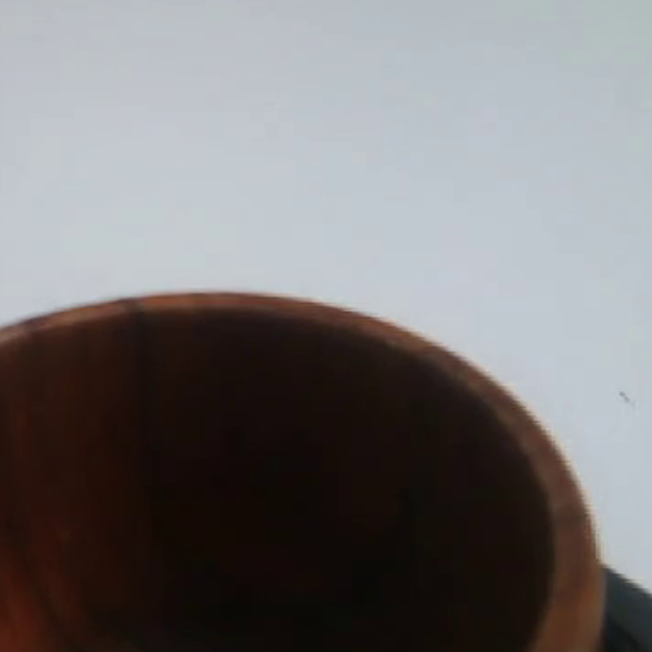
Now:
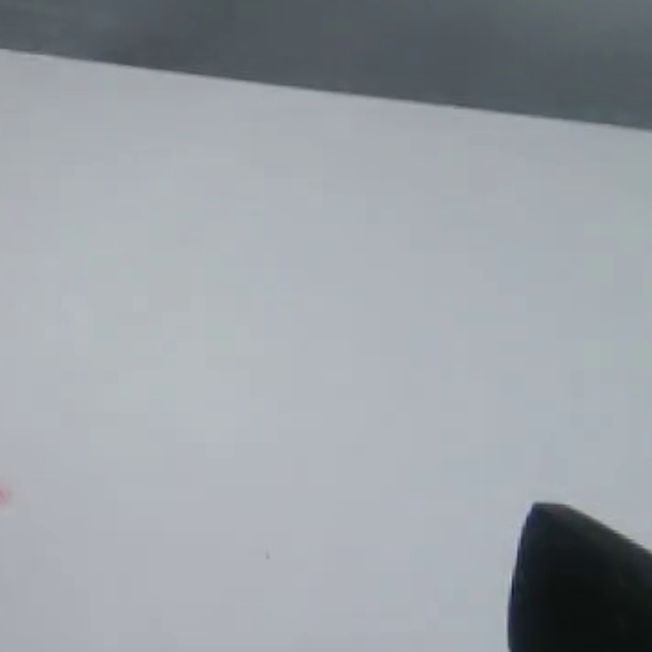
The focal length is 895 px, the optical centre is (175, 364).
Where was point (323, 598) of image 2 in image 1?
hidden
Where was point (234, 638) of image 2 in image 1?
hidden
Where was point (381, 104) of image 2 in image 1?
out of view
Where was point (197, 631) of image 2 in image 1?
hidden
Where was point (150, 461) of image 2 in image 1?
[74, 216]
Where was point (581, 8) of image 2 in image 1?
out of view
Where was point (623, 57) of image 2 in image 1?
out of view
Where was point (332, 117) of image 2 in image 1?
out of view
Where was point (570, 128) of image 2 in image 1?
out of view
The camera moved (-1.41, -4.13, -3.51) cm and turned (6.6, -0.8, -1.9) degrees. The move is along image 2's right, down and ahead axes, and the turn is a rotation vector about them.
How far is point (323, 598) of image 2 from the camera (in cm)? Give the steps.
In image 1: hidden, so can't triangulate
Depth by eye: about 23.3 cm
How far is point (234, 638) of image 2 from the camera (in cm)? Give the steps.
In image 1: hidden, so can't triangulate
Depth by eye: about 22.4 cm
